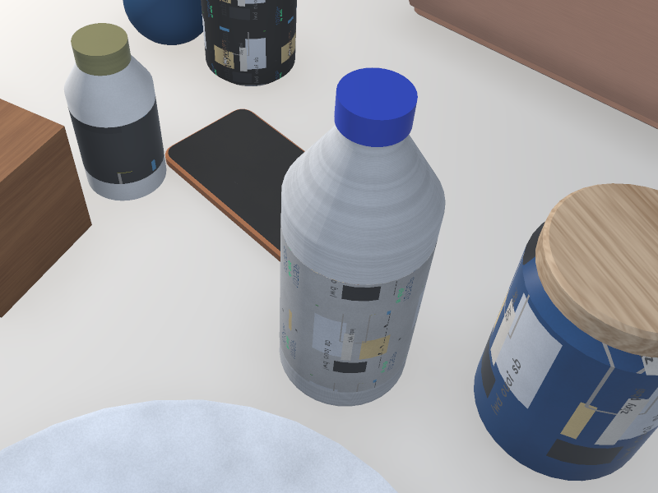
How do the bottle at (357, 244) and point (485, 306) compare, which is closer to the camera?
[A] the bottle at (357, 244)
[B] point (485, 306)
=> [A]
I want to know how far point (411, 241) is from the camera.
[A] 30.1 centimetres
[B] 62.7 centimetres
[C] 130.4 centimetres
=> [A]
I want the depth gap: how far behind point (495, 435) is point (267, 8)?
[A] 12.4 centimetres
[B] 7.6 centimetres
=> [A]
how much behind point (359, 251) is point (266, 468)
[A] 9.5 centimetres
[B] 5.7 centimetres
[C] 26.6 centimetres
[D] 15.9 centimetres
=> [B]
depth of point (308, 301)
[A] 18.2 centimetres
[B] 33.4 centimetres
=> [B]
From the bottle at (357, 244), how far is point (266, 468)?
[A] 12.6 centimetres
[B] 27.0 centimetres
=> [A]
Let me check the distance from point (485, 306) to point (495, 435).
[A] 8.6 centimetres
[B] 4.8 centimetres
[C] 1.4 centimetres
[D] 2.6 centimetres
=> [A]
